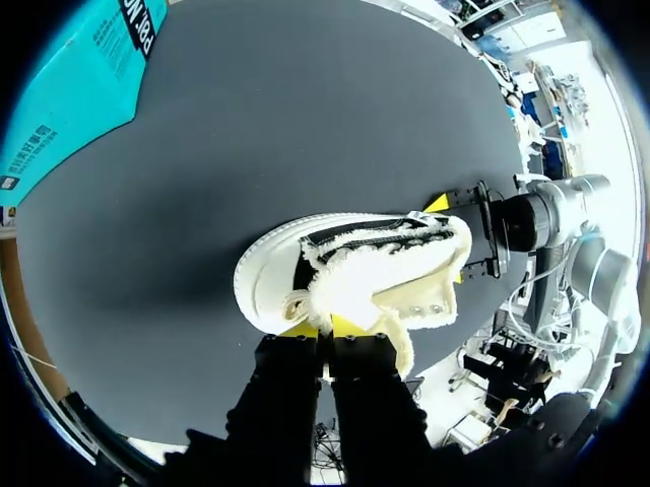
Who is nearer to the camera, the spot at pixel (218, 190) or the spot at pixel (428, 403)? Tell me briefly. -> Should be the spot at pixel (218, 190).
is the spot at pixel (216, 138) more distant from the lens than the spot at pixel (342, 144) -> no
Can you tell how far the spot at pixel (183, 186) is from the camera? Tell me briefly. -> Looks like 6.5 inches.
Give me the range from the camera to the spot at pixel (288, 177). Tell me briefly. -> Approximately 7.9 inches.
How far away does the spot at pixel (243, 186) sit from the point where this was shot? Tell me briefly. -> 7.4 inches from the camera.
If you stretched a string from the spot at pixel (218, 190) straight to the spot at pixel (428, 403), how long would it be? Tell me briefly. -> It's about 97.9 inches.
